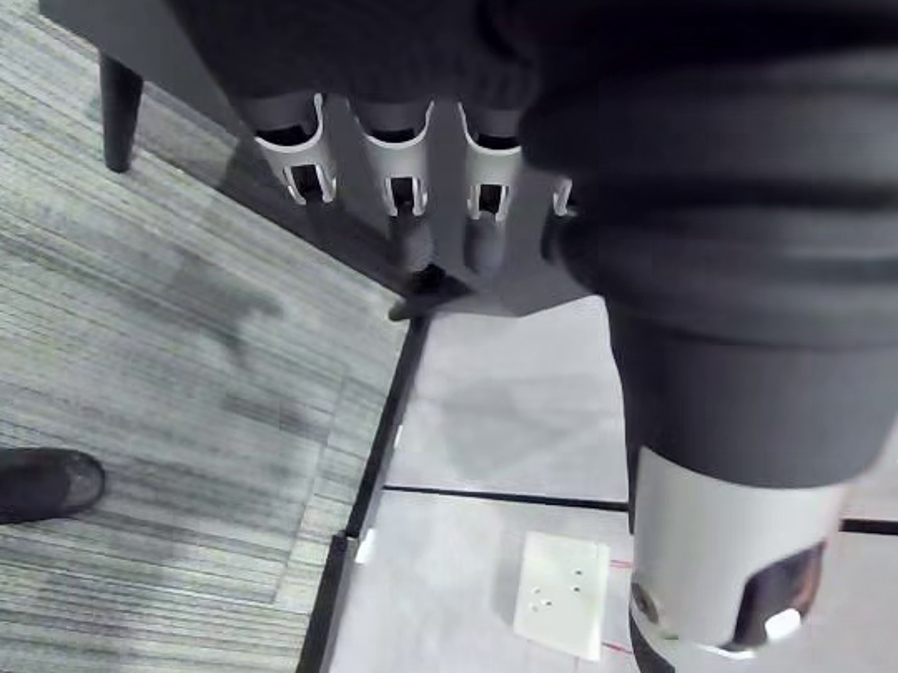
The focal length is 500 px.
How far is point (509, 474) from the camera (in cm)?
54.4
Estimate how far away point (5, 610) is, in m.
0.460
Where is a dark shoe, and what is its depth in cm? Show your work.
Position in the image: (10, 486)
Opposite edges: (33, 447), (33, 520)
Size in the image = 520 − 447 = 73 px
Real size ≈ 6.7 cm
Depth = focal length × real size / size in the image = 500 × 6.7 / 73 = 45.9 cm
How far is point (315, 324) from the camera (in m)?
0.695
